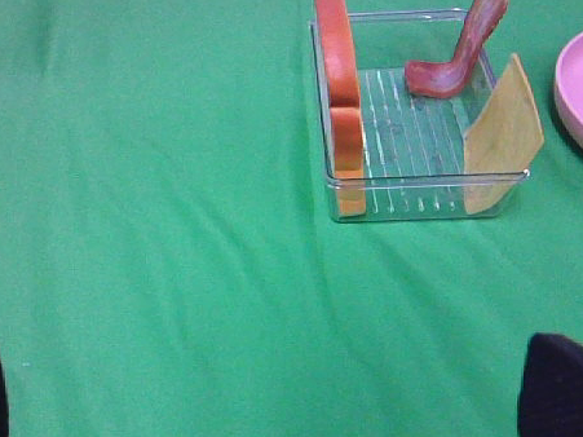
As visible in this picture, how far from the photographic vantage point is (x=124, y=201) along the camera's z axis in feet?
1.541

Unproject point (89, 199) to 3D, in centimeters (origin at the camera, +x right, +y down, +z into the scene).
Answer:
(-15.1, -1.4, 47.1)

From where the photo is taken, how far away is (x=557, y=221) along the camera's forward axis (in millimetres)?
460

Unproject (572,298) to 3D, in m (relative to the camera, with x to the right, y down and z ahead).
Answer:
(0.179, 0.051, 0.420)

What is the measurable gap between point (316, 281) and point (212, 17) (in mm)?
322

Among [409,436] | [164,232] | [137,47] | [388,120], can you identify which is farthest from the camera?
[137,47]

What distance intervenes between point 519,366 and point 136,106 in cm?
35.6

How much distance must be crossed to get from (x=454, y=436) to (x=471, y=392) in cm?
2.9

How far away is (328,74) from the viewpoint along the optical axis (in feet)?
1.282

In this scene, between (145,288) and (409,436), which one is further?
(145,288)

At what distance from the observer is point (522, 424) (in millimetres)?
124

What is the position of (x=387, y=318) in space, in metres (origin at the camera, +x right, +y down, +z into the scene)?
(0.060, 0.064, 0.408)

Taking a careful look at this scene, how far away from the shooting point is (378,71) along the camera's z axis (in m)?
0.567

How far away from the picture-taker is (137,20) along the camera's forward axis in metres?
0.618

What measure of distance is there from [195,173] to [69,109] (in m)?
0.137

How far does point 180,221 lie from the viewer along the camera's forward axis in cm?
45.8

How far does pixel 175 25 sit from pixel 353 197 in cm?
29.0

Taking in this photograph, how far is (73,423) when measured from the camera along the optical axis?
36.3 cm

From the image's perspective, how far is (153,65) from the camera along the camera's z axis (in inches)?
22.54

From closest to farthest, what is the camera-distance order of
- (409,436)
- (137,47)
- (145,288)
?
1. (409,436)
2. (145,288)
3. (137,47)

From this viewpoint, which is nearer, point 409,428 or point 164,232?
point 409,428

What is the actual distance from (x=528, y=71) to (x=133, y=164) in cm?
34.6

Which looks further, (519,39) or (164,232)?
(519,39)
